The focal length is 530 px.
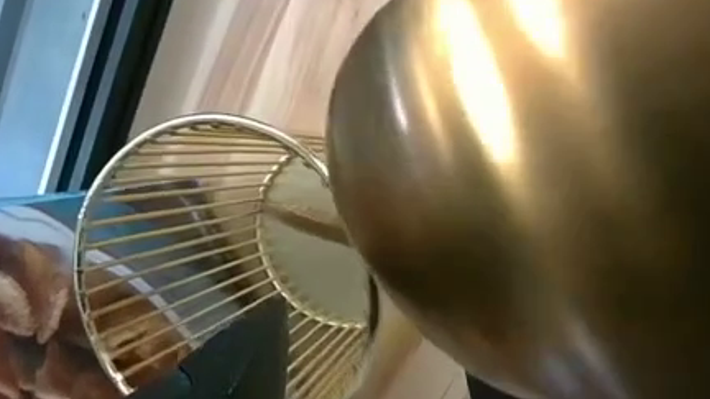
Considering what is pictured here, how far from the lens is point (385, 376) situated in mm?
214

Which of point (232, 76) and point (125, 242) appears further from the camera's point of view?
point (232, 76)

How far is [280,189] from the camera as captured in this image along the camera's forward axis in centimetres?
22.2

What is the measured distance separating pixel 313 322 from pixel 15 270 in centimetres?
11.7

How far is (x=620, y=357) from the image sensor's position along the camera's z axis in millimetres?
50

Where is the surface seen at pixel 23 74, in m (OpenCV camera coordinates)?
(-0.761, -0.287, 1.190)

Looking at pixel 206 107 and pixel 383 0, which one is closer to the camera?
pixel 383 0

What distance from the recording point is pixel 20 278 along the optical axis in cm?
13.8

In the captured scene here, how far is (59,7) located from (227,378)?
1272mm

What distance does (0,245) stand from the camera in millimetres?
142

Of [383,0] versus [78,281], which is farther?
[383,0]

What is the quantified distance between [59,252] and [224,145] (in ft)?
0.291

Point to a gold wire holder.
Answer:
(216, 273)

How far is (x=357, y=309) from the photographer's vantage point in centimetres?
21.5

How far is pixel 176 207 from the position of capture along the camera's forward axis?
0.710ft

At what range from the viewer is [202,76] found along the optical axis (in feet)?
0.750

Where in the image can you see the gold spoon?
(585, 173)

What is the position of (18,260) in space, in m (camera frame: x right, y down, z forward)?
(-0.094, 0.017, 0.142)
